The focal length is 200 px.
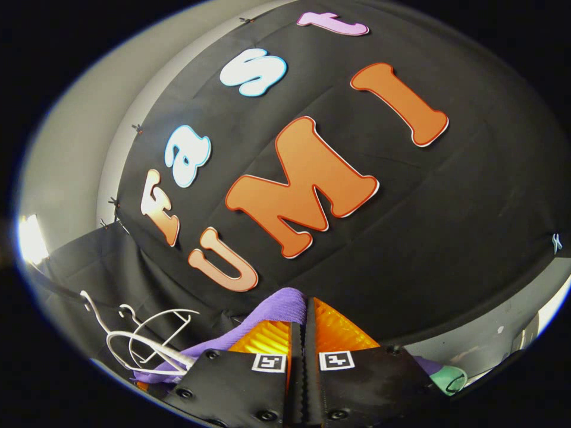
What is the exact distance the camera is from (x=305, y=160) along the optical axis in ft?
1.66

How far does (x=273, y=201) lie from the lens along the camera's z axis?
561 mm

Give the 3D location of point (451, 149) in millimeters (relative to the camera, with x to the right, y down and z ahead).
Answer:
(478, -222, 367)

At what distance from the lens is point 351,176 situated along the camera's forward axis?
48.8 centimetres

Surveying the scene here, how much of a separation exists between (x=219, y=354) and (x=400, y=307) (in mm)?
805

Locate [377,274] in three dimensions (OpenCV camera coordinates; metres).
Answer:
(0.312, 0.233, 0.565)

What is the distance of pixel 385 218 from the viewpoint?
50.1cm

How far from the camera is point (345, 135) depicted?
45.9cm

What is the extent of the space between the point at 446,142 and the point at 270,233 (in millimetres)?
642

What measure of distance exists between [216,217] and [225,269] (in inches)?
9.74

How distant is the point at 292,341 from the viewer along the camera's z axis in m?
0.08

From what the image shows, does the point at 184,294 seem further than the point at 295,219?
Yes

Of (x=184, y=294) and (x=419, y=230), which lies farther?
(x=184, y=294)

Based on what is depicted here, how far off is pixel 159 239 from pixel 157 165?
40.4 cm

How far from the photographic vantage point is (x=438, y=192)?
0.43 metres

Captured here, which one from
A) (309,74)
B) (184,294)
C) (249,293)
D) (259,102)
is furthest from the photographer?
(184,294)

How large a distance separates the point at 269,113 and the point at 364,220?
45.9 cm

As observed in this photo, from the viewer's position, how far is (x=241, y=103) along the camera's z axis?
520 millimetres

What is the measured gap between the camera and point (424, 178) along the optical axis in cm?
43.0

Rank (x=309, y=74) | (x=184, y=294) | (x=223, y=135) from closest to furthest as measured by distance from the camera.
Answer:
1. (x=309, y=74)
2. (x=223, y=135)
3. (x=184, y=294)

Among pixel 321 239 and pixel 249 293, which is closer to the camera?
pixel 321 239

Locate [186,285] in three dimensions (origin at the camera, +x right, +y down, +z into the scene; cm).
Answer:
(-53.5, 42.1, 85.3)

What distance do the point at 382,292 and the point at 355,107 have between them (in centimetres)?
70.2
